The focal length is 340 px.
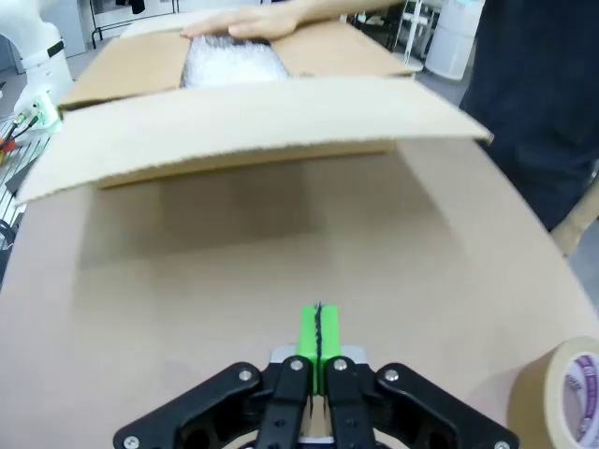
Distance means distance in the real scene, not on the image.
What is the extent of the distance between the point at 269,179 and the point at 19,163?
0.661m

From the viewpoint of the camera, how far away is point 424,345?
235 millimetres

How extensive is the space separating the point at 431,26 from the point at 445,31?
0.458 meters

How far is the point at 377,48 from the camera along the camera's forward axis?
1.177 ft

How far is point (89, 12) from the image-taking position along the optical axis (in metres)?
2.689

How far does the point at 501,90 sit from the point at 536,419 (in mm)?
488

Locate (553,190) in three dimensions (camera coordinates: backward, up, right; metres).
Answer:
(-0.451, 0.073, 0.432)

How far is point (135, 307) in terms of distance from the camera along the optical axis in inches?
9.40

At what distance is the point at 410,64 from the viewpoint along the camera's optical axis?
8.889 feet

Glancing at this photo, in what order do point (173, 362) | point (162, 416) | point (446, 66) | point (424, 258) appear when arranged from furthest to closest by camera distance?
point (446, 66) > point (424, 258) > point (173, 362) > point (162, 416)

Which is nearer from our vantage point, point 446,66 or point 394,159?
point 394,159

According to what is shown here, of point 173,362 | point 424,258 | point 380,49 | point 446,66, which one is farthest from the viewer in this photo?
point 446,66

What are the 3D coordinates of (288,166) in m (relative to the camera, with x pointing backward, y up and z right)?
(-0.356, 0.072, -0.012)

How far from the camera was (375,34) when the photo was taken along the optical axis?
256.5 centimetres

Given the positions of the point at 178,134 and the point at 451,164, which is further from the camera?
the point at 451,164

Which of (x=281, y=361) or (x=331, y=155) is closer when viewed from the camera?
(x=281, y=361)

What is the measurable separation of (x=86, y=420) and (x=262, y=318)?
157mm

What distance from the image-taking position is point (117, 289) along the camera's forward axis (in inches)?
9.71

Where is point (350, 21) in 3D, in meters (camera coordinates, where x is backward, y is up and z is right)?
(-2.452, 1.813, 0.432)

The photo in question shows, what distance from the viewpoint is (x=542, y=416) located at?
155 millimetres

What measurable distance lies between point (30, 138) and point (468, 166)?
91.5 centimetres

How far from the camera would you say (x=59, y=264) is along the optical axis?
0.255 meters

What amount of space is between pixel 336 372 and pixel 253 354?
0.131m
